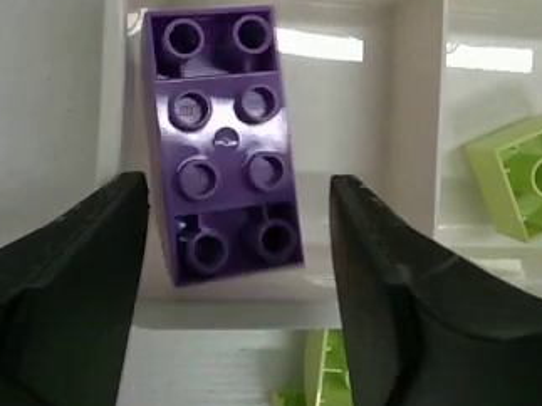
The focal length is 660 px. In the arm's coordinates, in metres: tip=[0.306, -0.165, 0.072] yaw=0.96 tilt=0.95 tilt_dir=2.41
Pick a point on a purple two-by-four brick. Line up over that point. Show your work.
Purple two-by-four brick: at (222, 138)
Going straight down, the gripper lands at: (246, 188)
Error right in the picture ≈ -0.007 m
Error up in the picture ≈ 0.011 m
Picture right, in the arm's axes = (cos(yaw), sin(yaw)) = (cos(0.96), sin(0.96)) = (0.574, 0.819)
Picture up, in the arm's axes = (-sin(yaw), cos(yaw)) = (-0.819, 0.574)
Move = error right * picture right + error up * picture up = -0.007 * (0.574, 0.819) + 0.011 * (-0.819, 0.574) = (-0.013, 0.001) m
New position = tip + move = (0.306, -0.165) + (-0.013, 0.001) = (0.293, -0.164) m
Distance to move = sqrt((-0.013)^2 + 0.001^2) = 0.013 m
Already lined up (within 0.02 m)? 0.013 < 0.02, so yes
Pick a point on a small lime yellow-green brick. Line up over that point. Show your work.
Small lime yellow-green brick: at (537, 176)
Going straight down, the gripper lands at: (246, 188)
Error right in the picture ≈ 0.098 m
Error up in the picture ≈ -0.001 m
Picture right, in the arm's axes = (cos(yaw), sin(yaw)) = (cos(0.96), sin(0.96)) = (0.574, 0.819)
Picture up, in the arm's axes = (-sin(yaw), cos(yaw)) = (-0.819, 0.574)
Move = error right * picture right + error up * picture up = 0.098 * (0.574, 0.819) + (-0.001) * (-0.819, 0.574) = (0.057, 0.080) m
New position = tip + move = (0.306, -0.165) + (0.057, 0.080) = (0.363, -0.085) m
Distance to move = sqrt(0.057^2 + 0.080^2) = 0.098 m
Already lined up (within 0.02 m)? 0.098 >= 0.02, so no
